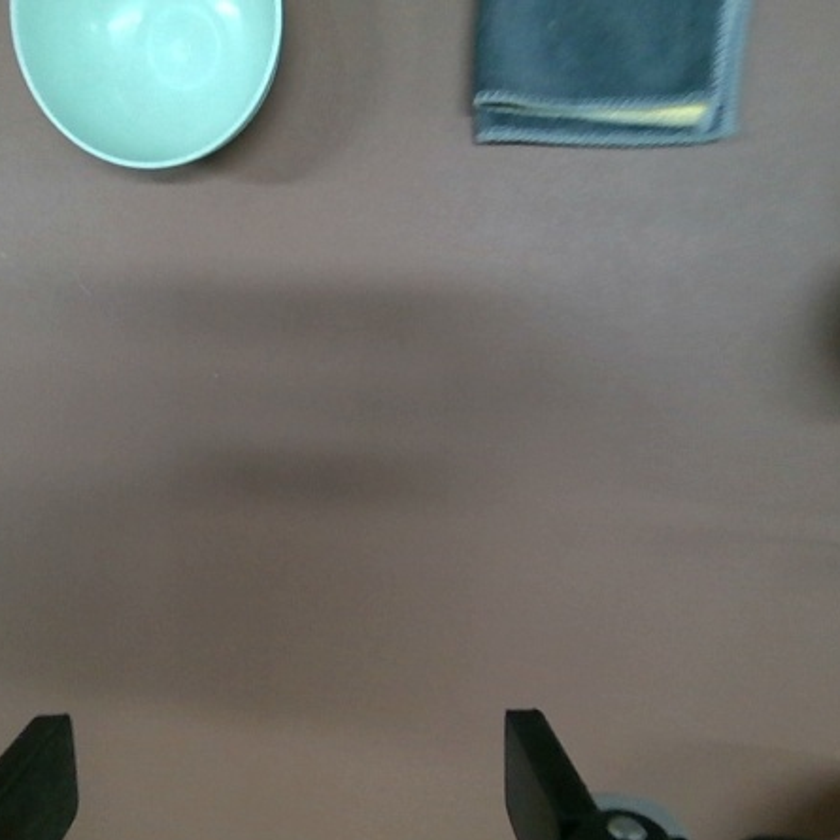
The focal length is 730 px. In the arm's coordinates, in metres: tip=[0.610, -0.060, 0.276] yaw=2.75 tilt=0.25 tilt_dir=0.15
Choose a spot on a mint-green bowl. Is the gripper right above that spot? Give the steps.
Mint-green bowl: pixel (150, 84)
Where the gripper would land: (417, 446)
Gap right in the image: about -0.146 m
Gap up in the image: about 0.199 m
Image right, in the arm's axes = (cos(yaw), sin(yaw)) = (cos(2.75), sin(2.75)) = (-0.924, 0.382)
Image up, in the arm's axes = (-sin(yaw), cos(yaw)) = (-0.382, -0.924)
Move = gap right * image right + gap up * image up = -0.146 * (-0.924, 0.382) + 0.199 * (-0.382, -0.924) = (0.059, -0.240) m
Target = tip + move = (0.610, -0.060) + (0.059, -0.240) = (0.669, -0.300) m
Distance to move = sqrt(0.059^2 + (-0.240)^2) = 0.247 m
Lined up (within 0.02 m)? 0.247 >= 0.02, so no
